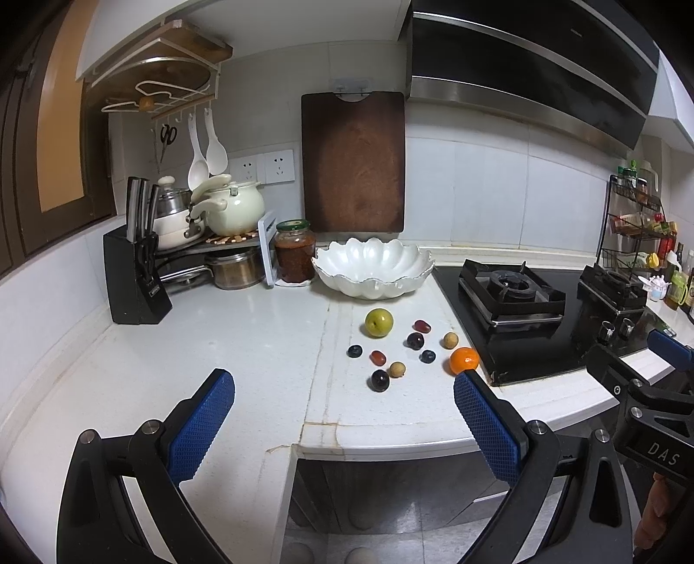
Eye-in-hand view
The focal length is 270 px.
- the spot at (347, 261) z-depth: 706mm
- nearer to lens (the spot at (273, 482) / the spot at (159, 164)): the spot at (273, 482)
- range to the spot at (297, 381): 367mm
